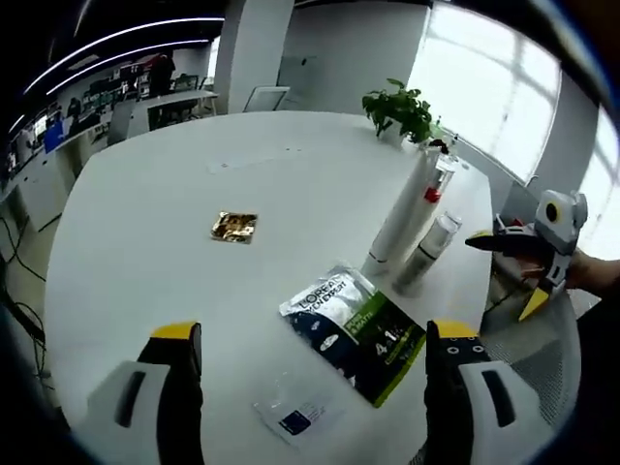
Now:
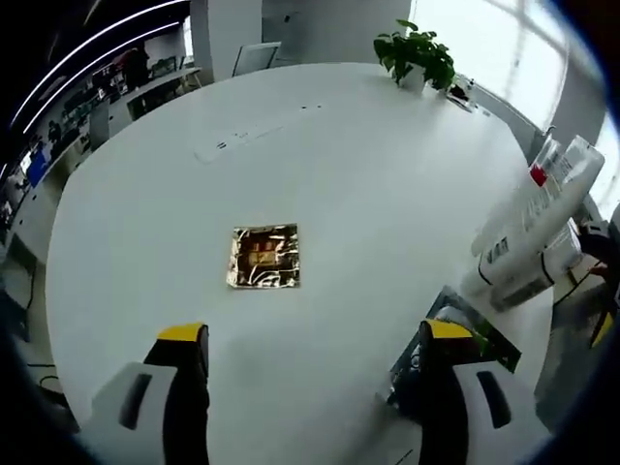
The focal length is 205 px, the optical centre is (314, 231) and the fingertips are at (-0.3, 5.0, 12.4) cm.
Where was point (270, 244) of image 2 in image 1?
[239, 221]
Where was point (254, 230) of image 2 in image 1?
[232, 213]
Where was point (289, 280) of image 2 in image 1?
[245, 240]
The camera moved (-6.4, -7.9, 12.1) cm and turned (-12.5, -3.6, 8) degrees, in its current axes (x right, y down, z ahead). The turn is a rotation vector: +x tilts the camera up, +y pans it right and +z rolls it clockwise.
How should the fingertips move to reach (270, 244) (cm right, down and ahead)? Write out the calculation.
Same point in image 1: (239, 221)
Lens distortion: small
Without the rotation = (239, 221) rotated by (12.5, 3.6, -8) degrees = (248, 186)
Parallax in y = 186 - 244 = -58 px
Pixels from centre = 186 - 231 = -45 px
Depth = (focal length · move down - pixels from centre · move ahead) / parallax = (205 · (-7.9) - (-45) · 12.1) / (-58) = (-1619.5 - (-544.5)) / (-58) = -1075 / (-58) = 18.5 cm
Right of the camera = (x - centre x) · depth / focal length = (270 - 314) · 18.5 / 205 = -4.0 cm
Down from the camera = (y - centre y) · depth / focal length = (244 - 231) · 18.5 / 205 = 1.2 cm
Offset = (right, down, depth) - fingertips = (-4.0, 1.2, 18.5) - (-0.3, 5.0, 12.4) = (-3.7, -3.8, 6.1) cm
Between the fingers? no
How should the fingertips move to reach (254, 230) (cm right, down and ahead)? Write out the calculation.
Same point in image 1: (232, 213)
Lens distortion: small
Without the rotation = (232, 213) rotated by (12.5, 3.6, -8) degrees = (239, 179)
Parallax in y = 179 - 230 = -51 px
Pixels from centre = 179 - 231 = -52 px
Depth = (focal length · move down - pixels from centre · move ahead) / parallax = (205 · (-7.9) - (-52) · 12.1) / (-51) = (-1619.5 - (-629.2)) / (-51) = -990.3 / (-51) = 19.4 cm
Right of the camera ≈ -5.9 cm
Down from the camera ≈ -0.2 cm
Offset = (right, down, depth) - fingertips = (-5.9, -0.2, 19.4) - (-0.3, 5.0, 12.4) = (-5.6, -5.2, 7.0) cm
Between the fingers? no
